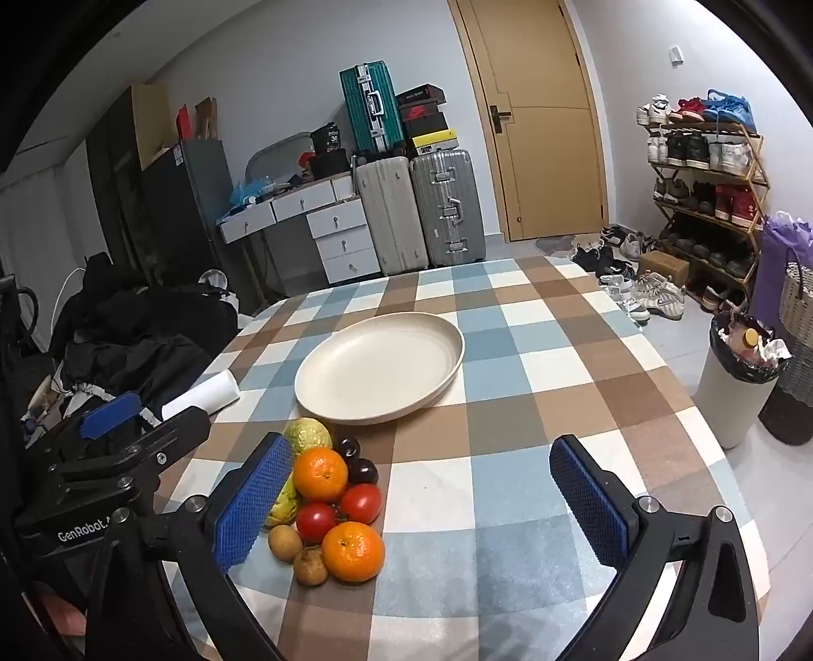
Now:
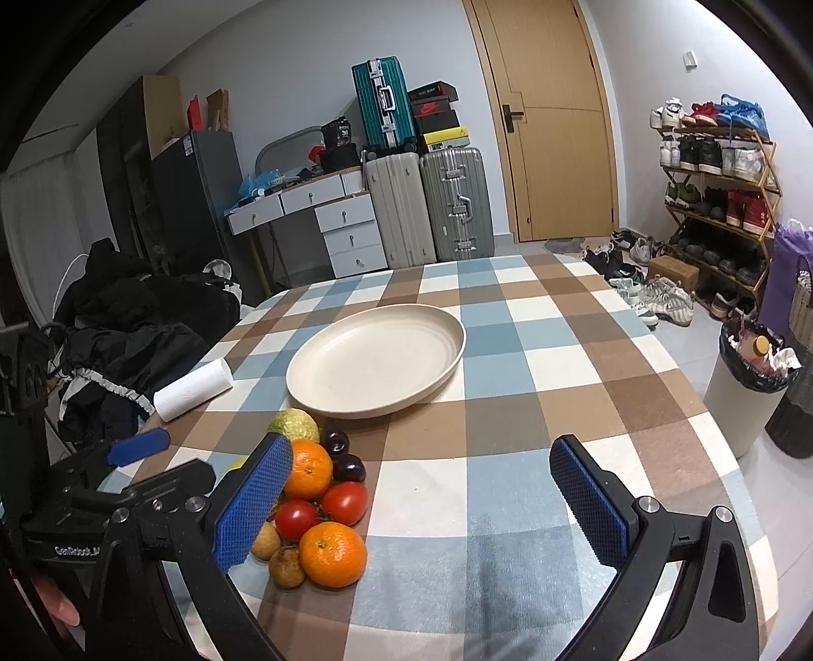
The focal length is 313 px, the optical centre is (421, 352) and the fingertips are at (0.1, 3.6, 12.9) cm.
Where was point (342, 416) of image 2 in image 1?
[351, 422]
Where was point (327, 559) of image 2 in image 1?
[350, 555]
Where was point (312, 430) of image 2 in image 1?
[325, 437]
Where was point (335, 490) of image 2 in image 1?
[351, 493]
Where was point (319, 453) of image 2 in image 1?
[335, 458]
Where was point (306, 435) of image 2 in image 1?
[320, 443]
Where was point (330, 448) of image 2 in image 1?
[343, 454]
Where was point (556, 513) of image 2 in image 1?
[555, 503]
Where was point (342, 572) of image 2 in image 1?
[364, 567]
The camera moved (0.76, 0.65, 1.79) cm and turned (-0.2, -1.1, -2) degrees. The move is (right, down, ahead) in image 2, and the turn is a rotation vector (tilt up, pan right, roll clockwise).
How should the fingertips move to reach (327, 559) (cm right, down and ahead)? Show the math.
Same point in image 1: (350, 555)
Lens distortion: too large to triangulate
Depth ≈ 13.7 cm
Right of the camera ≈ -5.1 cm
Down from the camera ≈ 11.2 cm
From the fingertips = (right, down, depth) − fingertips = (-5.1, 11.2, 13.7) − (0.1, 3.6, 12.9) = (-5.2, 7.6, 0.8) cm
Between the fingers? no
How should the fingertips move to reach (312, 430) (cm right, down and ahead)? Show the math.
Same point in image 1: (325, 437)
Lens distortion: small
Without the rotation = (325, 437) rotated by (0.2, 1.1, 2) degrees = (329, 432)
Disparity in x = 329 − 312 = 17 px
Pixels from centre = 329 − 421 = -92 px
Depth = (focal length × move right − pixels from centre × move ahead) / disparity = (313 × 0.76 − (-92) × 1.79) / 17 = (237.88 − (-164.68)) / 17 = 402.56 / 17 = 23.7 cm
Right of the camera ≈ -8.8 cm
Down from the camera ≈ 6.3 cm
From the fingertips = (right, down, depth) − fingertips = (-8.8, 6.3, 23.7) − (0.1, 3.6, 12.9) = (-8.9, 2.7, 10.8) cm
Between the fingers? no
